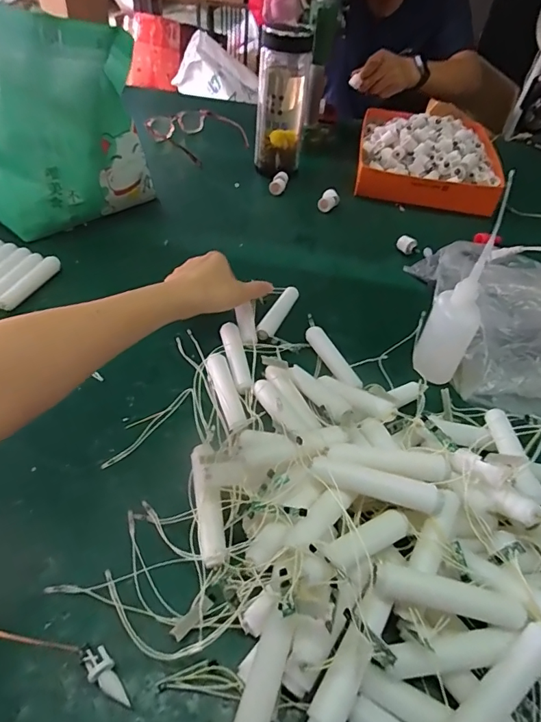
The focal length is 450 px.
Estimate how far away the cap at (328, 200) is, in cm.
70.8
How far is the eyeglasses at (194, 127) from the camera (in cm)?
84.1
